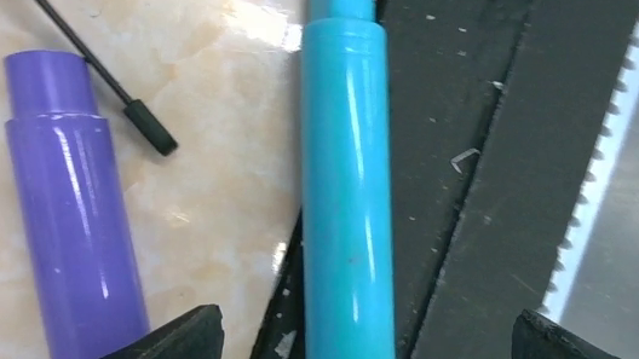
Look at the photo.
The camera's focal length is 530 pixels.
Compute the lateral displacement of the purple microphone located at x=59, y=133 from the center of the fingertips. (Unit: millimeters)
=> 96 millimeters to the left
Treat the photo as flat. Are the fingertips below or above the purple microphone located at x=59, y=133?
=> Below
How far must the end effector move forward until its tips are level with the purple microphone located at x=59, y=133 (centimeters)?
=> About 5.4 centimeters
